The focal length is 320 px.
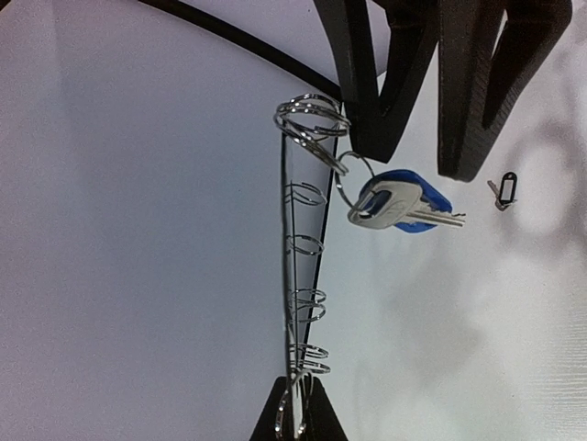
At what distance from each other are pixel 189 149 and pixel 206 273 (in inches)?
9.79

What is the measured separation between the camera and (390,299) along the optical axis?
464 mm

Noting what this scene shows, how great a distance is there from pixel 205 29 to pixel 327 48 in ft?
1.031

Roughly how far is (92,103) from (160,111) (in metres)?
0.147

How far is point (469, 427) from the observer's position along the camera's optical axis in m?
0.272

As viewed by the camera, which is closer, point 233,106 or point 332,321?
point 332,321

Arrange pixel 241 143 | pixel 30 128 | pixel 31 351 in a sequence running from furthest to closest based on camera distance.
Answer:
pixel 241 143
pixel 30 128
pixel 31 351

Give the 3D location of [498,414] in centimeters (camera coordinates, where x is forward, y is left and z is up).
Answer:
(25.0, -23.5, -21.5)

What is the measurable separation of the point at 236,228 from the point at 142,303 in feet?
0.770

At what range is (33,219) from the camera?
1.405 feet

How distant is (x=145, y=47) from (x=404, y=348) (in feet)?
2.547

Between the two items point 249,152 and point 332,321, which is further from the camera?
point 249,152

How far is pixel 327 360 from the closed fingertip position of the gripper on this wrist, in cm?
49.3

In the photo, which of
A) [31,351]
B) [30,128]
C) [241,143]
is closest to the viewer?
[31,351]

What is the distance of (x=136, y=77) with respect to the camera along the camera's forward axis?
1.865 ft

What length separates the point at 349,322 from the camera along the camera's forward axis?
523 millimetres

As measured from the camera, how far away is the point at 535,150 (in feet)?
1.018

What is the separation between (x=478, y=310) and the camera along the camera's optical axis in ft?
1.075

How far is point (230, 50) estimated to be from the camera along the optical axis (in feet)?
2.300

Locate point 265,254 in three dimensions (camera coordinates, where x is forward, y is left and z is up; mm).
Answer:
(644, 45, -66)

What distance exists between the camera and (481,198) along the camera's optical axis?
0.373 m

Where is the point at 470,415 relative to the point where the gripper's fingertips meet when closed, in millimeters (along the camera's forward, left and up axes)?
(186, -214, -174)

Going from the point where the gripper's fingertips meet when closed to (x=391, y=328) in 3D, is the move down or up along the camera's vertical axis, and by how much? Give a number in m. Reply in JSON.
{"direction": "down", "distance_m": 0.108}

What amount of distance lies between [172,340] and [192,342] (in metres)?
0.036

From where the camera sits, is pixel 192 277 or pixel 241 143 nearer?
pixel 192 277

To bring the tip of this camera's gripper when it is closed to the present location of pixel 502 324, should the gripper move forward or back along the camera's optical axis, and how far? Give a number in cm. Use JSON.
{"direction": "forward", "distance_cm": 20.0}

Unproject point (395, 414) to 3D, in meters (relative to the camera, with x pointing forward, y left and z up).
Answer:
(0.369, -0.153, -0.272)
